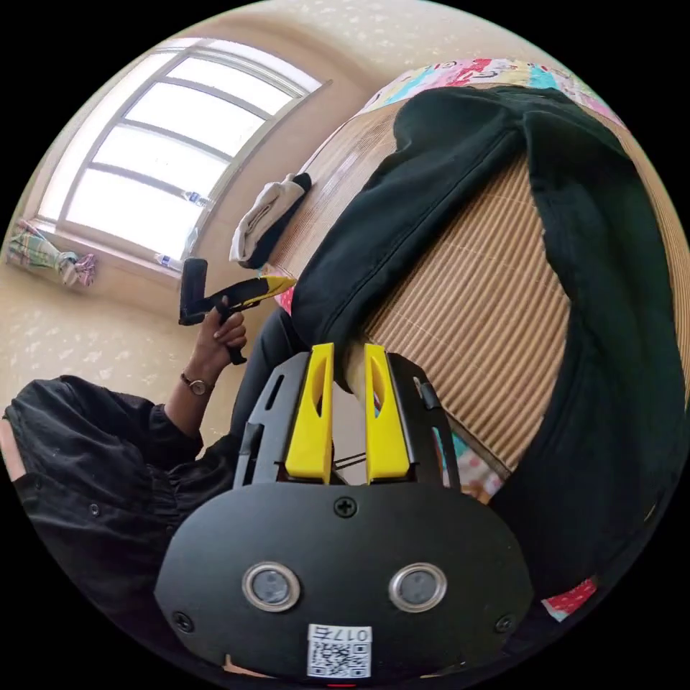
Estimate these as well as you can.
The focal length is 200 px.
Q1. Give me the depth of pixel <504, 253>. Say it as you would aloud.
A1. sixteen centimetres

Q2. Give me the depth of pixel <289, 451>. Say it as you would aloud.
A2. six centimetres

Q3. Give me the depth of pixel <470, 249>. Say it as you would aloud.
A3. nineteen centimetres

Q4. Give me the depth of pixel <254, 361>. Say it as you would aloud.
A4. forty-eight centimetres

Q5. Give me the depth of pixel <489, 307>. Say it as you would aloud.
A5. seventeen centimetres

